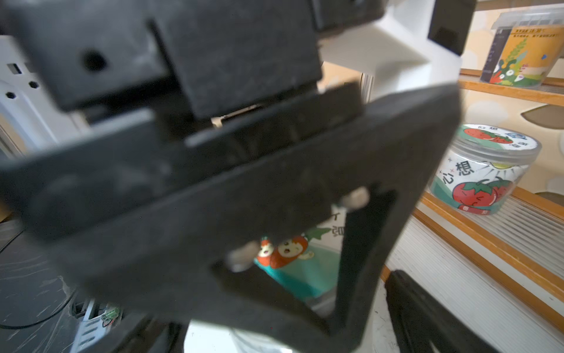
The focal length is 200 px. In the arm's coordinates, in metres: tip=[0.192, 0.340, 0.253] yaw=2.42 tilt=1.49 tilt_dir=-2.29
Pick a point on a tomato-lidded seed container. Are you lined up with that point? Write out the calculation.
Tomato-lidded seed container: at (490, 156)
Going straight down, the gripper lands: below the picture
Error right in the picture ~ 0.225 m
Error up in the picture ~ 0.142 m
Picture right, in the arm's axes = (cos(yaw), sin(yaw)) = (cos(2.42), sin(2.42)) = (-0.751, 0.661)
Picture up, in the arm's axes = (-sin(yaw), cos(yaw)) = (-0.661, -0.751)
Move = error right * picture right + error up * picture up = 0.225 * (-0.751, 0.661) + 0.142 * (-0.661, -0.751) = (-0.263, 0.042) m
Target = tip + move = (0.192, 0.340) + (-0.263, 0.042) = (-0.071, 0.382) m
Length of the move = sqrt((-0.263)**2 + 0.042**2) = 0.266 m
Lined up (within 0.02 m)? 0.266 >= 0.02, so no
